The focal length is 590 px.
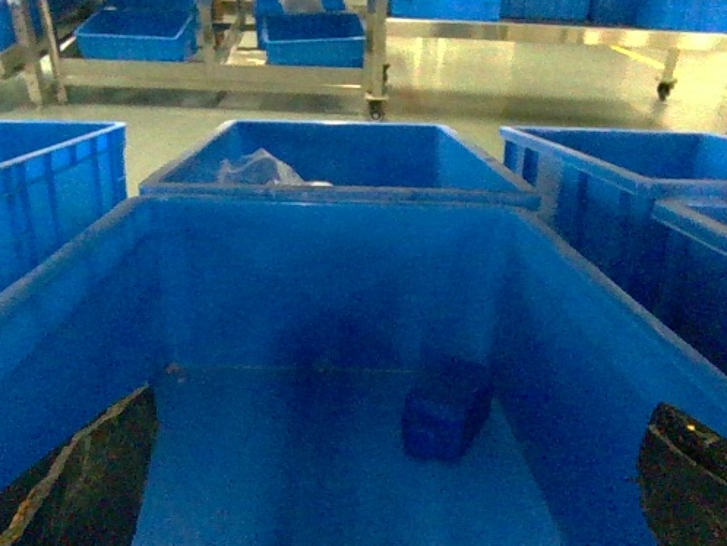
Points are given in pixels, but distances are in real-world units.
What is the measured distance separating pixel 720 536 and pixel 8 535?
90mm

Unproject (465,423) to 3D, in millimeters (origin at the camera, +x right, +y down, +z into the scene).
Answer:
(71, 105, 410)

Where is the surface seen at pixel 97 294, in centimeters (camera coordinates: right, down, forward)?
(-16.8, 1.4, 36.9)

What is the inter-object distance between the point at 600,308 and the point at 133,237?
32.1 centimetres

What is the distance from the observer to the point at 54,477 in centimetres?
7.3

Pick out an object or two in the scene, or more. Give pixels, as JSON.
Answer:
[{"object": "big blue bin", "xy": [307, 271]}]

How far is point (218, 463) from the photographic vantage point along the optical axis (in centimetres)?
41.2

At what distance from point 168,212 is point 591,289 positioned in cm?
32.2

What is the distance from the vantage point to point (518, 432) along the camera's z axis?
0.43 metres

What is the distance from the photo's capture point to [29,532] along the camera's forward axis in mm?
67

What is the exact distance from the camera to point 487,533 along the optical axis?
363 mm

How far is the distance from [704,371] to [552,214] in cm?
52.8

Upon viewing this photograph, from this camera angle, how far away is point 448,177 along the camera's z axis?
2.750 ft

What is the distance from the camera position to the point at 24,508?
0.225 ft

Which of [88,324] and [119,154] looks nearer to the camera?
[88,324]

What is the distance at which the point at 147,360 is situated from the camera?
468 mm

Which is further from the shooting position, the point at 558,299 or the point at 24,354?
the point at 558,299
